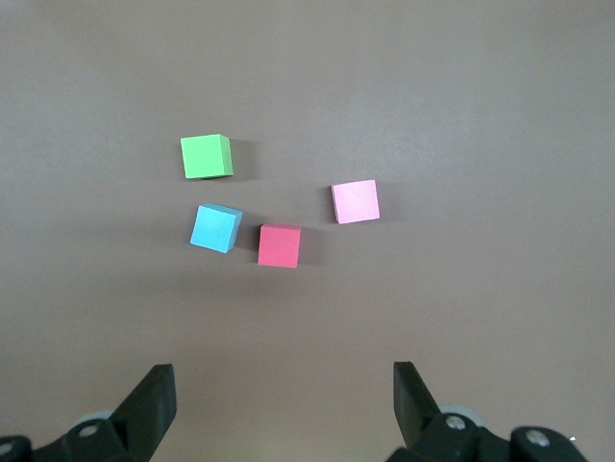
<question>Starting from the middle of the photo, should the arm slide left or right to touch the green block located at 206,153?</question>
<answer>left</answer>
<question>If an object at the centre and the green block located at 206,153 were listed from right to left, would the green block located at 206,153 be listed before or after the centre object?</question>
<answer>after</answer>
